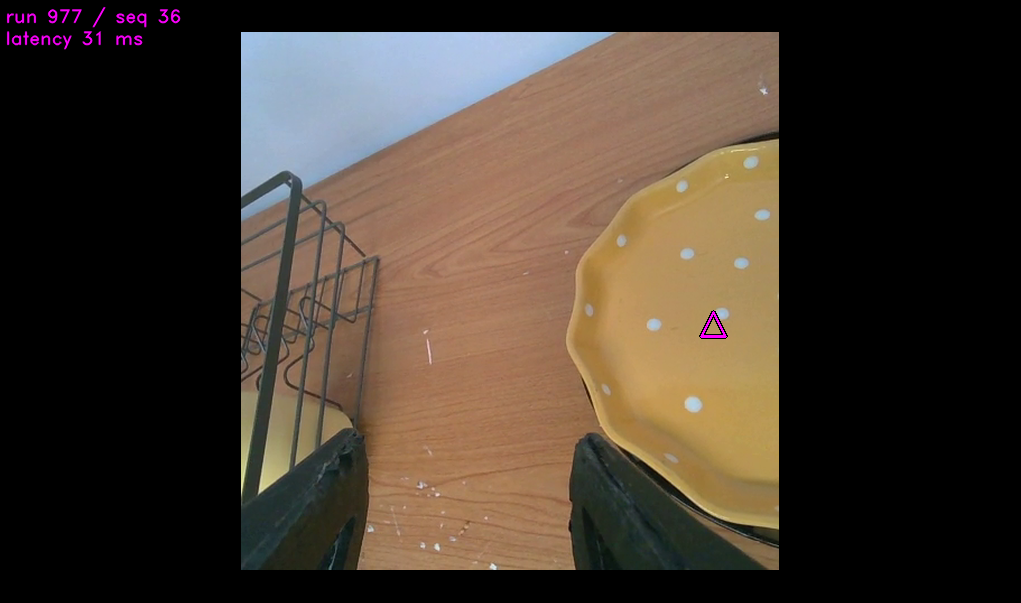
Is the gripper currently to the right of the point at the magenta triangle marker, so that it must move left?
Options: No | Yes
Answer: No
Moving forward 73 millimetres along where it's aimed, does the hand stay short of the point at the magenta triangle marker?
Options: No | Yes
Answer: Yes
